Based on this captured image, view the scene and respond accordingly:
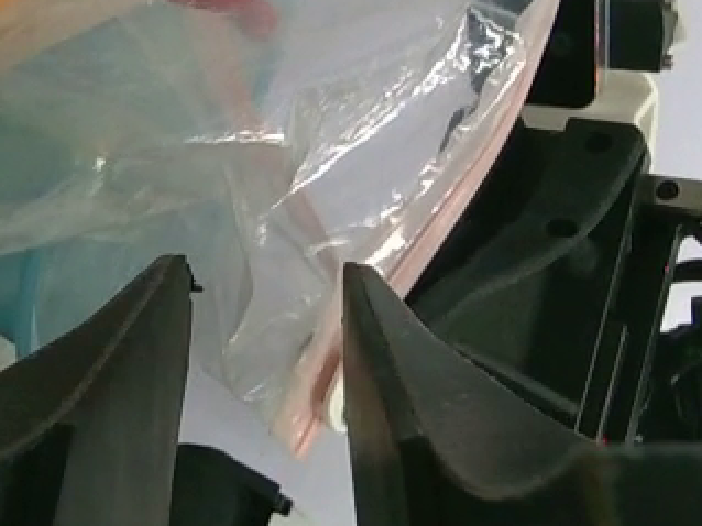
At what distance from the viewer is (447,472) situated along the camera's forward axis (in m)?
0.064

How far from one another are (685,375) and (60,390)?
0.244 m

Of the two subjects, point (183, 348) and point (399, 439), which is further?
point (183, 348)

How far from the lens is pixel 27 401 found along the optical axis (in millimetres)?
84

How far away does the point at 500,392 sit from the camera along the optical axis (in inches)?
3.64

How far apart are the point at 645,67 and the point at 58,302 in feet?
0.632

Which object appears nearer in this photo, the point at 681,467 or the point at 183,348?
the point at 681,467

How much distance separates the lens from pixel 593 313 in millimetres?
222

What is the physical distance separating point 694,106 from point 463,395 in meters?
0.737

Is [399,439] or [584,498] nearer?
[584,498]

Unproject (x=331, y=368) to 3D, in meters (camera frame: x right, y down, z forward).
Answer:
(-0.004, 0.020, 0.171)

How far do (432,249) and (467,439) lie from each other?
132 millimetres

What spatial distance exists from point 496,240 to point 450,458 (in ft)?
0.485

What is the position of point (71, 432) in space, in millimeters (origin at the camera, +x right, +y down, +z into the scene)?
(-25, 15, 78)

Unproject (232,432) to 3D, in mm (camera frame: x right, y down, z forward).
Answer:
(-108, 151, 791)

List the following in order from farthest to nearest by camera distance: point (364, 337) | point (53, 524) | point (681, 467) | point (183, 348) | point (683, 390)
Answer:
point (683, 390) → point (183, 348) → point (364, 337) → point (53, 524) → point (681, 467)

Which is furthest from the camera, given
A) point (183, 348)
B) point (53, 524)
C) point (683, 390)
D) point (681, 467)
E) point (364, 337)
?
point (683, 390)

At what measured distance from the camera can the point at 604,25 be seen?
10.23 inches

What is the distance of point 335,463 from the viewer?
79.9cm

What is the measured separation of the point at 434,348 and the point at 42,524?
5.0 cm

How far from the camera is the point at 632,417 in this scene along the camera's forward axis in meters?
0.230

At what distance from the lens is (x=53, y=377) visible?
91mm

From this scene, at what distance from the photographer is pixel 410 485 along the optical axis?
0.070m
